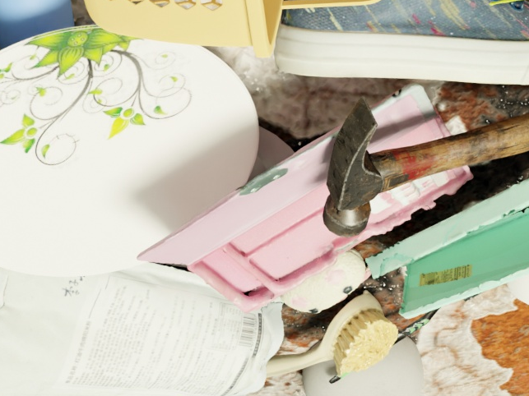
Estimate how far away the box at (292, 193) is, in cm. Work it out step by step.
Opposite edges: (143, 261), (428, 96)
True span ~ 25.3 cm
Span in pixels = sqrt((428 - 143)**2 + (261 - 96)**2) = 329 px
Focal length ~ 750 px
Distance from the camera = focal length * true span / span in pixels = 750 * 25.3 / 329 = 57.7 cm
